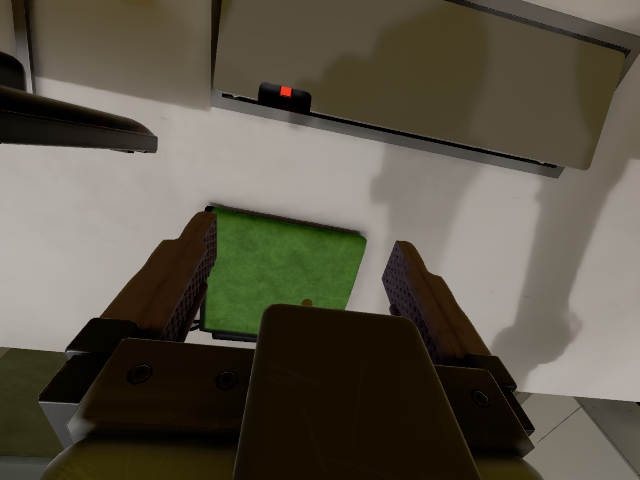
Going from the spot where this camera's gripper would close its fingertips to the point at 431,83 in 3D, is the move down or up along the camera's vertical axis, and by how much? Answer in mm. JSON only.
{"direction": "up", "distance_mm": 147}

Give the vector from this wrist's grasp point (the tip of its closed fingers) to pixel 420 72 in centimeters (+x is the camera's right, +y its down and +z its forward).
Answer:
(9.8, -15.5, 9.9)

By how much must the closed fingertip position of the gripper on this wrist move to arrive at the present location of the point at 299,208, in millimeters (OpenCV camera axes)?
(-17, -43, 189)

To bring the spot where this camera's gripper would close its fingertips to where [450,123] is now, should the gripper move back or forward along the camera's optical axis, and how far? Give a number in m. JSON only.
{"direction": "forward", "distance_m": 0.110}

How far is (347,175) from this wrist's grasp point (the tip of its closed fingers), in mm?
191

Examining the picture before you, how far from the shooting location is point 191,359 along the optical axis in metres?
0.065

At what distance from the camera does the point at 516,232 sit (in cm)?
37.8

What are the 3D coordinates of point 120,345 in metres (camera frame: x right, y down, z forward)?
(-0.045, 0.024, 0.065)

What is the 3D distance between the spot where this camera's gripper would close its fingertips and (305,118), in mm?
187

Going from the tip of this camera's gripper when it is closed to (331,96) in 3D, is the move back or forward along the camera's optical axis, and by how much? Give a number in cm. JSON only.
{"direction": "forward", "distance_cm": 9.4}

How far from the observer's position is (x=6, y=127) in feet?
0.333

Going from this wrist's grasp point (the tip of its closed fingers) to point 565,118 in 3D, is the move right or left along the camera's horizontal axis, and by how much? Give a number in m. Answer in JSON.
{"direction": "right", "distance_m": 0.248}

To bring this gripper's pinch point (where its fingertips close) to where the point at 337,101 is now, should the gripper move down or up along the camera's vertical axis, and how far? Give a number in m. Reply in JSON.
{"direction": "up", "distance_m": 0.127}

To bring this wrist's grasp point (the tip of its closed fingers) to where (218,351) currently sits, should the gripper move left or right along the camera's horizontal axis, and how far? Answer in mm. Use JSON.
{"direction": "left", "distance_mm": 16}

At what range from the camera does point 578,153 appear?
0.944 feet

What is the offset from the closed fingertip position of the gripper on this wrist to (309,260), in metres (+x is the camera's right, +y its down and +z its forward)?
(-0.006, 0.021, 0.204)

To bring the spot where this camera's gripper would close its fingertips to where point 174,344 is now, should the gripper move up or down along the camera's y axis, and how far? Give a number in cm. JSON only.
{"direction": "down", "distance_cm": 2.0}

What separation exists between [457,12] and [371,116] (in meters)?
0.115

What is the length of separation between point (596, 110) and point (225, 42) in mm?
355

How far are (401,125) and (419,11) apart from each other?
94 millimetres
